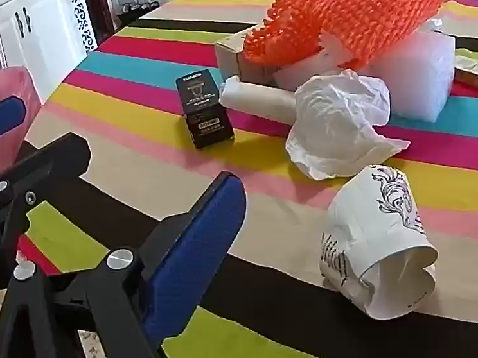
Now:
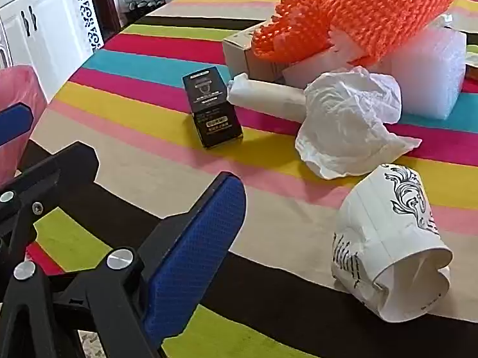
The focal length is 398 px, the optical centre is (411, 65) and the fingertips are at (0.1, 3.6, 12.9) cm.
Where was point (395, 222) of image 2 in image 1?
[381, 221]
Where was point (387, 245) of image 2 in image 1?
[373, 244]
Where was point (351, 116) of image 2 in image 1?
[340, 118]
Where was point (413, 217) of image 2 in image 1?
[399, 217]
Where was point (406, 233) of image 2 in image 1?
[391, 232]
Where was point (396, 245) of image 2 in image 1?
[382, 244]
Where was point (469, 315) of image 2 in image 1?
[455, 313]
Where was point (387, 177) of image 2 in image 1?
[373, 177]
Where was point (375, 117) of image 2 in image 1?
[364, 119]
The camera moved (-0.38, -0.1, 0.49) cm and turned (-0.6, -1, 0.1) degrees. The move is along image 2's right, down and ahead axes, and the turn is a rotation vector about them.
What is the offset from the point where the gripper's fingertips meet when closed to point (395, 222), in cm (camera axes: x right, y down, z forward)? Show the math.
In image 1: (381, 221)
Lens distortion: small
Corrected for the turn = (381, 221) rotated by (0.6, 1, -0.1) degrees = (388, 216)
Parallax in x = 388 - 395 = -7 px, too small to triangulate
Depth by eye ≈ 18.1 cm
Right of the camera ≈ -0.8 cm
Down from the camera ≈ 7.6 cm
From the fingertips = (right, down, depth) - fingertips = (-0.8, 7.6, 18.1) - (0.1, 3.6, 12.9) = (-0.9, 4.0, 5.2) cm
Would closing now pinch that exact spot? no
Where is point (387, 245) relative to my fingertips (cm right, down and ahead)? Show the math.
In image 1: (373, 244)
Lens distortion: too large to triangulate
Depth by eye ≈ 17.1 cm
Right of the camera ≈ -1.1 cm
Down from the camera ≈ 8.4 cm
From the fingertips = (right, down, depth) - fingertips = (-1.1, 8.4, 17.1) - (0.1, 3.6, 12.9) = (-1.2, 4.8, 4.2) cm
Would closing now pinch that exact spot? no
